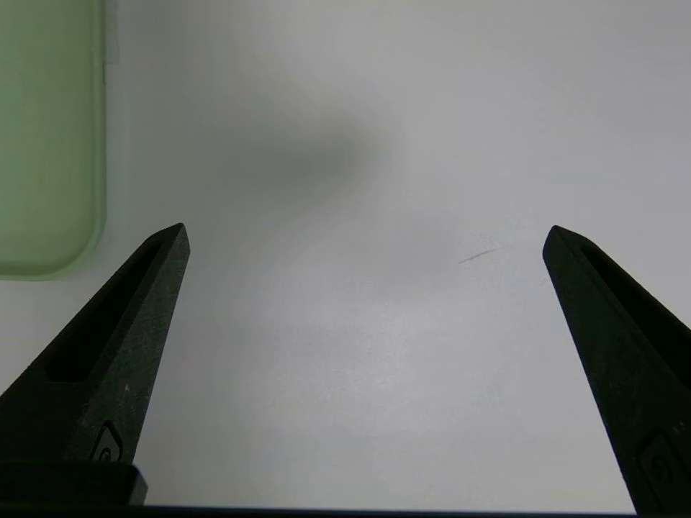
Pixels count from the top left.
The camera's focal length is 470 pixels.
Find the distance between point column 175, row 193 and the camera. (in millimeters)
240 millimeters

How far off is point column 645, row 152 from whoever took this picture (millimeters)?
263 millimeters

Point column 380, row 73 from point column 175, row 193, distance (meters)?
0.123 meters

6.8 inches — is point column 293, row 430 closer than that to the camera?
no

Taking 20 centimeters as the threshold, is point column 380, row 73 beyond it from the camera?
yes

